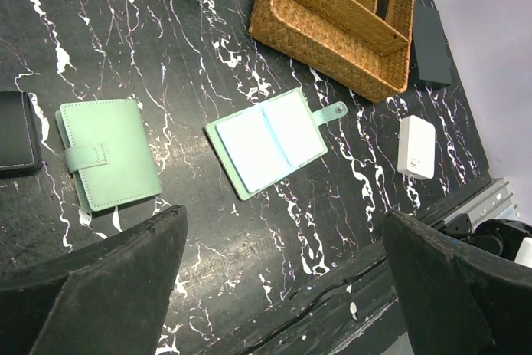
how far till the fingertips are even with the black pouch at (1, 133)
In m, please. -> 0.125 m
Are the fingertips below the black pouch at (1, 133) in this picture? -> yes
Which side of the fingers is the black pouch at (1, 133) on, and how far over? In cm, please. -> 24.5 cm to the left
